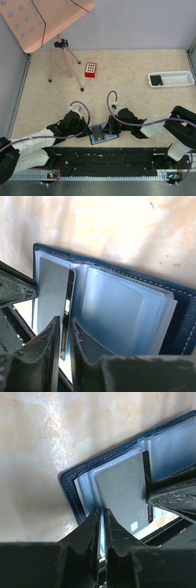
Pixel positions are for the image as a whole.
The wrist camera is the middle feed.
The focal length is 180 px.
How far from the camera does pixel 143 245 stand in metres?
0.108

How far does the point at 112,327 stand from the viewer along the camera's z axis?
0.404 ft

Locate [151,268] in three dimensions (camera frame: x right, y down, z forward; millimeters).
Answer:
(30, -15, 108)

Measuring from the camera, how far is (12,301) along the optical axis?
0.535 feet

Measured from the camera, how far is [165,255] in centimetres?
10.2

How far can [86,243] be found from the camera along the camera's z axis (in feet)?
0.442

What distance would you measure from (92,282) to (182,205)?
0.220 ft

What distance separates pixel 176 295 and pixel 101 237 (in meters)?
0.061

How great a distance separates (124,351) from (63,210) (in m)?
0.119

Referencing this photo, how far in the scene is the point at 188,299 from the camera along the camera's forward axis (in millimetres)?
96

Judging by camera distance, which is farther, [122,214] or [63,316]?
[63,316]

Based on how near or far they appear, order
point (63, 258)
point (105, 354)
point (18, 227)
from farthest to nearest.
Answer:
point (18, 227), point (63, 258), point (105, 354)

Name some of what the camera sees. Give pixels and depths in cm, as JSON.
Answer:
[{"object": "dark credit card", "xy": [53, 290], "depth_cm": 15.5}]

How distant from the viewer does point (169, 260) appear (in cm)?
10.1

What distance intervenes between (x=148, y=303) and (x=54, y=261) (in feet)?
0.278

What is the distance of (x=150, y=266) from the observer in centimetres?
10.8

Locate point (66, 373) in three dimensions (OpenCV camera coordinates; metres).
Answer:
(-0.033, 0.085, 0.184)

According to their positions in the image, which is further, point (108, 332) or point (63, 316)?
point (63, 316)
